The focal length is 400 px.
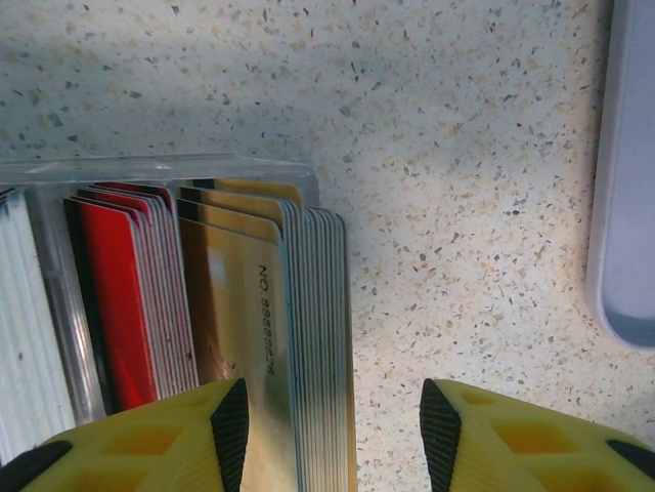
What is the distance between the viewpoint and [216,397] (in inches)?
3.11

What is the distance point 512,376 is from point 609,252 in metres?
0.070

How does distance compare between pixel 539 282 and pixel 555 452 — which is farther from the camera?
pixel 539 282

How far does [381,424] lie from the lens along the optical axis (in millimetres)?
185

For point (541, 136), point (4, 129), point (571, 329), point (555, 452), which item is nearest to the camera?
point (555, 452)

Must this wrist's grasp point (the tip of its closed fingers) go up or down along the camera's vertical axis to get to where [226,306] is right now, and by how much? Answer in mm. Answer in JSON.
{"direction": "up", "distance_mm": 20}

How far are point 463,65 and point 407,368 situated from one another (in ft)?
0.416

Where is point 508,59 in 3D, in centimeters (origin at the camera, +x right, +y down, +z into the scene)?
(6.8, -7.2, 15.1)

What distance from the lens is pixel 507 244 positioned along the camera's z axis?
170mm

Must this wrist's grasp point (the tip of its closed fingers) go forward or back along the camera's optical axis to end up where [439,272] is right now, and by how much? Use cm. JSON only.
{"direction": "forward", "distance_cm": 7.6}

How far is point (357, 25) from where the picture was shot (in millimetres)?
141

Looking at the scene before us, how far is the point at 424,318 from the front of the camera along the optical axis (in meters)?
0.174

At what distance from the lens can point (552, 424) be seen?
0.222 feet

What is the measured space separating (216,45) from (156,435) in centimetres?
12.3

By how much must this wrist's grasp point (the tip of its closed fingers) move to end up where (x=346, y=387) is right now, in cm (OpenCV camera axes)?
(0.3, -0.2, 0.3)

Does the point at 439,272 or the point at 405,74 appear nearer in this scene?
the point at 405,74

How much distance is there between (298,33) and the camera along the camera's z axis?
0.139 meters

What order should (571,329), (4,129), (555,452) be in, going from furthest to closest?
(571,329) → (4,129) → (555,452)

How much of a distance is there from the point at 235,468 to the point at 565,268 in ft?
0.527

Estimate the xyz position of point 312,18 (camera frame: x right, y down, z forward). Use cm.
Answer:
(-0.6, -8.0, 13.8)

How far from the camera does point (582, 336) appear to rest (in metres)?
0.188

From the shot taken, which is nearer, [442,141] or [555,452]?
[555,452]

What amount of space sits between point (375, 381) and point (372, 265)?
54 millimetres

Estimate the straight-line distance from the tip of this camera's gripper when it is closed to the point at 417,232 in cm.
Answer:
8.9

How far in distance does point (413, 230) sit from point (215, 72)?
9.5 cm

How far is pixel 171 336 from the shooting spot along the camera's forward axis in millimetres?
109

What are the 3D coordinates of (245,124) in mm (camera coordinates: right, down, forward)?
(-30, -45, 144)
